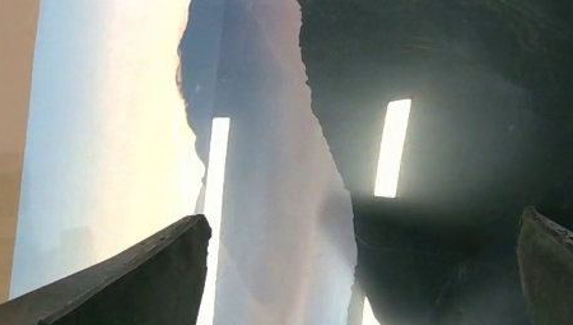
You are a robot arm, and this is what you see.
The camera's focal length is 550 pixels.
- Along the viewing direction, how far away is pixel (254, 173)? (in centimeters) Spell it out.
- twenty centimetres
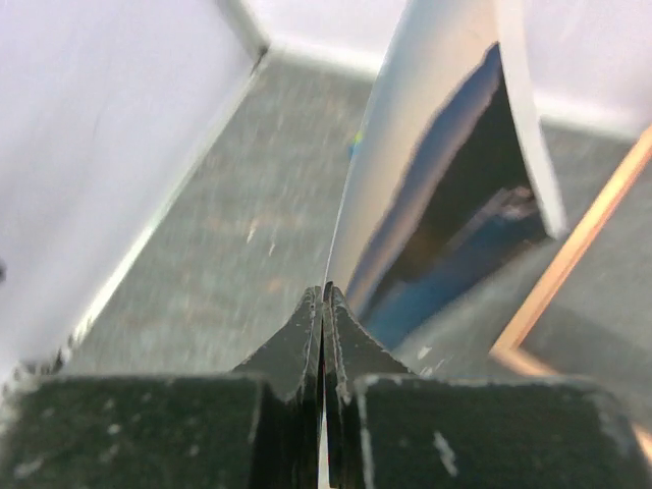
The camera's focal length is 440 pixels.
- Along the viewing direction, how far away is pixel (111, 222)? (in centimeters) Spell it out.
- seventy-seven centimetres
